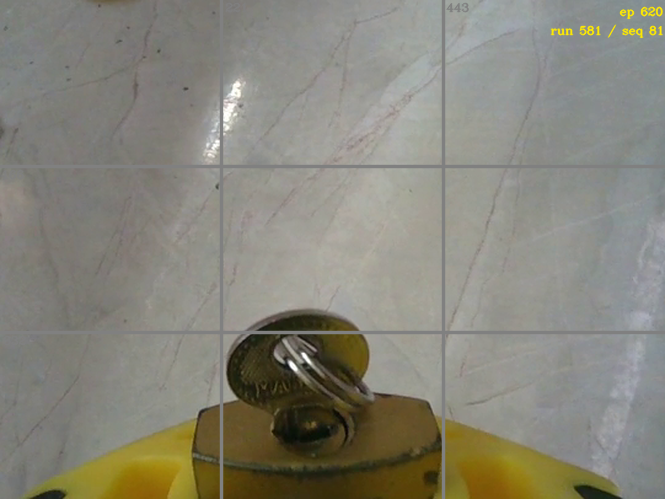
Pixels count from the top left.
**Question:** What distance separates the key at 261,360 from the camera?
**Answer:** ~6.2 cm

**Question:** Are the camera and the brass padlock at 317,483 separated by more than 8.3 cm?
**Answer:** no

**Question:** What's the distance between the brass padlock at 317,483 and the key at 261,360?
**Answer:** ~1.6 cm

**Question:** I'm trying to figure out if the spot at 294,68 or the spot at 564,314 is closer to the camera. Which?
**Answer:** the spot at 564,314

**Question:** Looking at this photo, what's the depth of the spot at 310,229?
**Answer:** ~16.5 cm

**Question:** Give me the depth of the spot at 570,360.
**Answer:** ~14.4 cm

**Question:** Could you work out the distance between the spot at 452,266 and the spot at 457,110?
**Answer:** ~5.5 cm

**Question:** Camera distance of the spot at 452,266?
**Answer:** ~15.5 cm

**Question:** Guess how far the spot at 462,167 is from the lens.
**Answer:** ~16.3 cm

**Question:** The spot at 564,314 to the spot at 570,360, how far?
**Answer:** ~1.4 cm

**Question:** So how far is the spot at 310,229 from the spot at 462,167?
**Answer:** ~5.5 cm

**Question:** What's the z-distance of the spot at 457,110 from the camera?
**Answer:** ~16.8 cm

